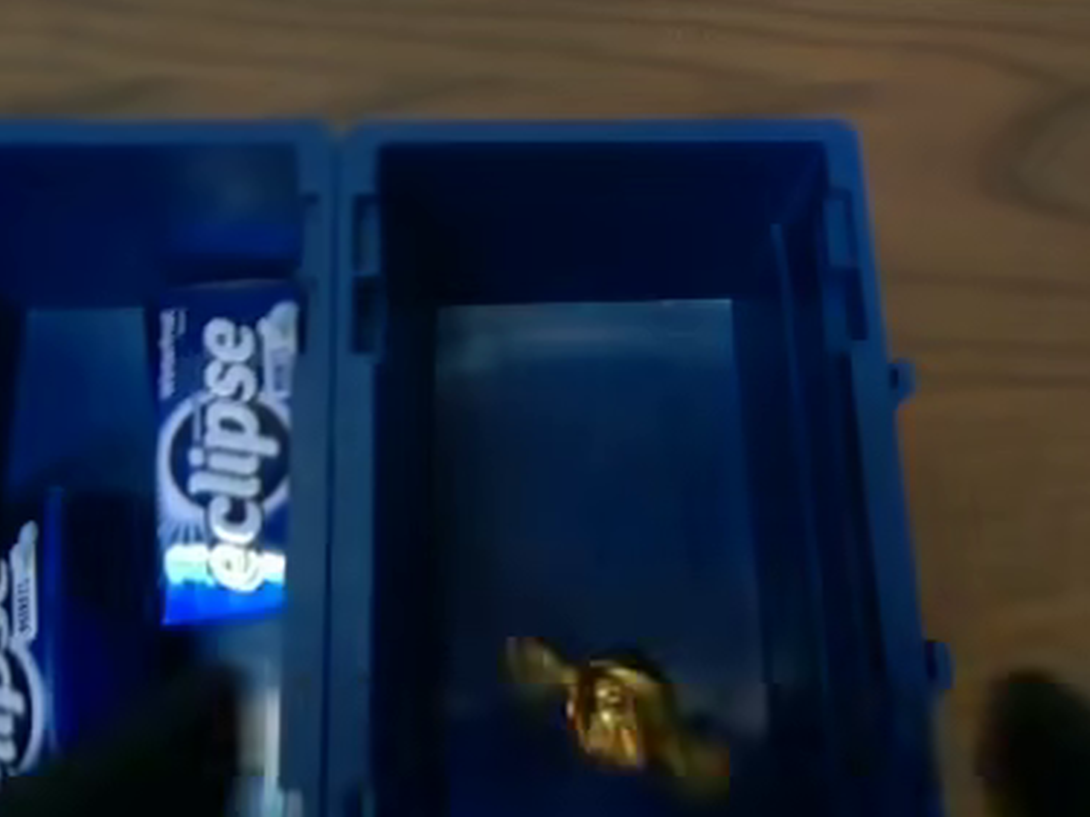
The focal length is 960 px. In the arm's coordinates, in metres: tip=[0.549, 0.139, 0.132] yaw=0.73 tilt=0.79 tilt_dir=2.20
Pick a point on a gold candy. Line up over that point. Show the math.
Gold candy: pixel (620, 710)
Going straight down, the gripper lands at: (574, 663)
Gap right in the image ≈ 0.010 m
Gap up in the image ≈ -0.010 m
Image right, in the arm's axes = (cos(yaw), sin(yaw)) = (cos(0.73), sin(0.73)) = (0.745, 0.667)
Image up, in the arm's axes = (-sin(yaw), cos(yaw)) = (-0.667, 0.745)
Move = gap right · image right + gap up · image up = 0.010 · (0.745, 0.667) + (-0.010) · (-0.667, 0.745) = (0.014, -0.001) m
Goal = tip + move = (0.549, 0.139) + (0.014, -0.001) = (0.563, 0.138) m
Distance to move = √(0.014² + (-0.001)²) = 0.014 m
Lined up already (within 0.02 m)? 0.014 < 0.02, so yes
